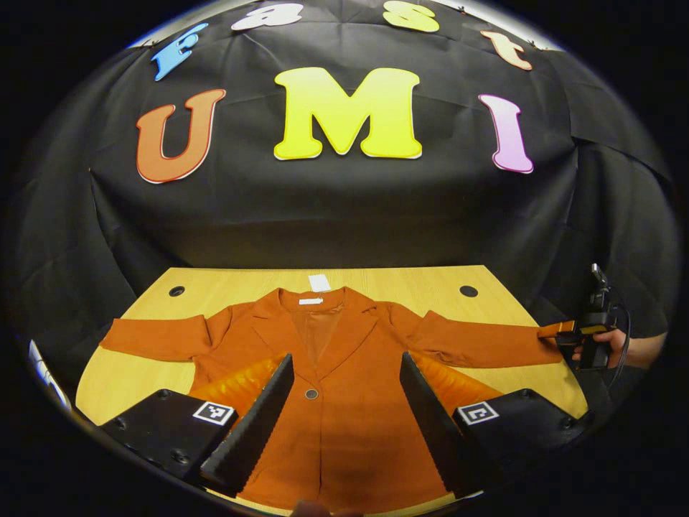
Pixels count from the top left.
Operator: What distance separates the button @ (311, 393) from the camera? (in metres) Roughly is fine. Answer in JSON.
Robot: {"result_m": 0.29}
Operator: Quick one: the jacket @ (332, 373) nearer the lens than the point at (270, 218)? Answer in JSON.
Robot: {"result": true}
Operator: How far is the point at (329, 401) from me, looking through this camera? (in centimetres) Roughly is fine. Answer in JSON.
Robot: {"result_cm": 28}
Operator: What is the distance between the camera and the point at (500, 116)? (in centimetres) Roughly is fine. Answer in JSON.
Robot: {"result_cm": 42}
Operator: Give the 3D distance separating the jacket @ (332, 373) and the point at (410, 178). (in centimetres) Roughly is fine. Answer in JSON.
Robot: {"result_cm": 51}
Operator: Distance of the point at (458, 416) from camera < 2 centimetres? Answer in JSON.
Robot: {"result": false}
